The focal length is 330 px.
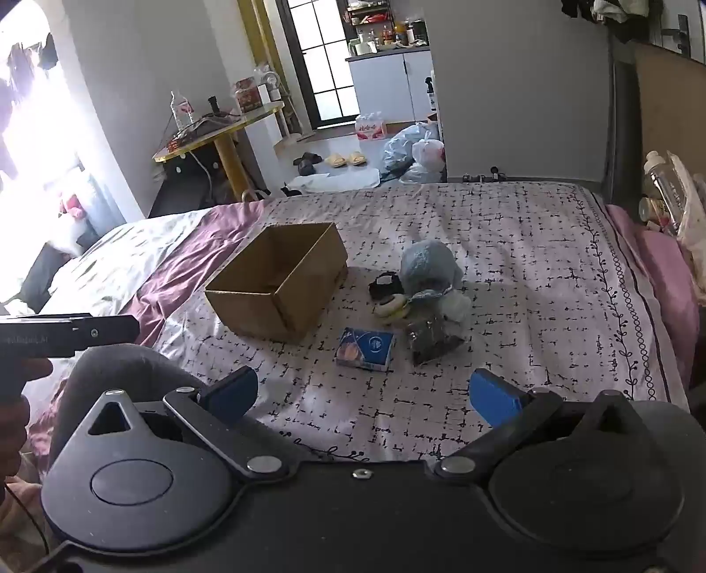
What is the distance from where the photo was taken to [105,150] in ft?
4.160

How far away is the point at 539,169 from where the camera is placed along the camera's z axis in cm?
148.0

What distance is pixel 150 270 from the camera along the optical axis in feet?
2.671

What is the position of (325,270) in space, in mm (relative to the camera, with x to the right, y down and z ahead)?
(-59, -32, 519)

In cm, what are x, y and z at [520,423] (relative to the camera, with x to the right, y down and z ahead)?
(3.8, 3.2, 6.8)

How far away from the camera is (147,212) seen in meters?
1.562

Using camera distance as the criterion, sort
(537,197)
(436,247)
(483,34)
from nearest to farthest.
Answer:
(436,247), (537,197), (483,34)

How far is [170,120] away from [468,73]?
1707 mm

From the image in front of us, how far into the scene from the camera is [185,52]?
1.346m

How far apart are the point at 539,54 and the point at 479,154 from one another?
645 mm

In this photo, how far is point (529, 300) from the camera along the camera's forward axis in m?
0.454

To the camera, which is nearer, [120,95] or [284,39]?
[120,95]

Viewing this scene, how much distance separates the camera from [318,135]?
3.119m

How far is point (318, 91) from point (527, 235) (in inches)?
128.01

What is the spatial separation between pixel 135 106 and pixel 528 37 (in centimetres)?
207.3

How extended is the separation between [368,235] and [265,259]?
21.8cm

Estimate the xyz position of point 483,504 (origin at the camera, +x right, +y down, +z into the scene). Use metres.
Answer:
(0.020, 0.036, 0.044)

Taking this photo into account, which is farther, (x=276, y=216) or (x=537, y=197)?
(x=276, y=216)

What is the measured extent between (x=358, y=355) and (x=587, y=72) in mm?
1676

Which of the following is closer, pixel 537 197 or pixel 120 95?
pixel 537 197

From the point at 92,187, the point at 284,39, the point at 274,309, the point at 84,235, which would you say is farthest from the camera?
the point at 284,39

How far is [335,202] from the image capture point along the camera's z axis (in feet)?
2.706

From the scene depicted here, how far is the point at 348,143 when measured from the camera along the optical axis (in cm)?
267.6
